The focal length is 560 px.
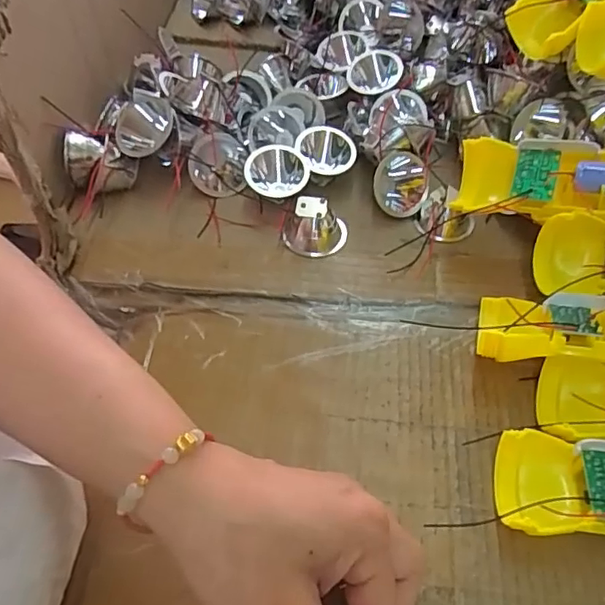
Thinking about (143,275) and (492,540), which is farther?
(143,275)

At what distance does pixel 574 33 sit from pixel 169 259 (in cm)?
29.0

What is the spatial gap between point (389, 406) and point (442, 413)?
0.030 m

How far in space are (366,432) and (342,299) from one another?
8.8cm

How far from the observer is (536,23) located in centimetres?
36.4

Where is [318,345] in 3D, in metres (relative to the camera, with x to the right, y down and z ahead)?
(0.011, 0.027, 0.346)

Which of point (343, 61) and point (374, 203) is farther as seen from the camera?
point (343, 61)

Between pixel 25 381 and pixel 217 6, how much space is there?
17.50 inches

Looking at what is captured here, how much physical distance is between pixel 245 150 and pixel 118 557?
0.262 m

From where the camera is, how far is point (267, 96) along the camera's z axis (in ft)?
1.465

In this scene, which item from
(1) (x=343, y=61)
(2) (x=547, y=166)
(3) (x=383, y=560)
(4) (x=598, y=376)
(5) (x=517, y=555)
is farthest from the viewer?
(1) (x=343, y=61)

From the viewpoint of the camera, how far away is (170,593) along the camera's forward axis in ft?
0.875

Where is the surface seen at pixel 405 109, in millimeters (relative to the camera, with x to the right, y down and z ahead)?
(79, -143, 418)

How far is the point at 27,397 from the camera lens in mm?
225

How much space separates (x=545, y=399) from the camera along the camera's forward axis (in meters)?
0.299

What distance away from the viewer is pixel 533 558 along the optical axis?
259mm

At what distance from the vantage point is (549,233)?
31.7 centimetres

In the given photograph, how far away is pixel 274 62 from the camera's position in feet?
1.476

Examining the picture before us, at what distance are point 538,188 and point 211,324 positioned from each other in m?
0.215

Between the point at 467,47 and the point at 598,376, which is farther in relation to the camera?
the point at 467,47

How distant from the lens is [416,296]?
0.357 m

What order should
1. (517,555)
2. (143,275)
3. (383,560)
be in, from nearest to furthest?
1. (383,560)
2. (517,555)
3. (143,275)

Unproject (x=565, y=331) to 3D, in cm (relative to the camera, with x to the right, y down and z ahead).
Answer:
(13.9, 1.5, 28.4)
